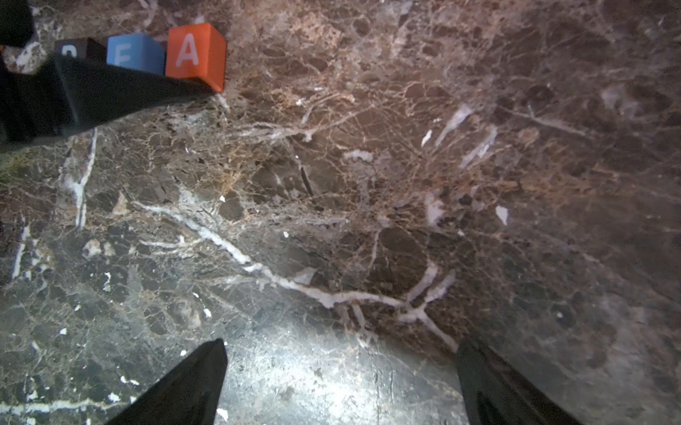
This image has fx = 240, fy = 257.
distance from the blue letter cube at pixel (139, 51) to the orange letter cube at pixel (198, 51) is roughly 4.3 cm
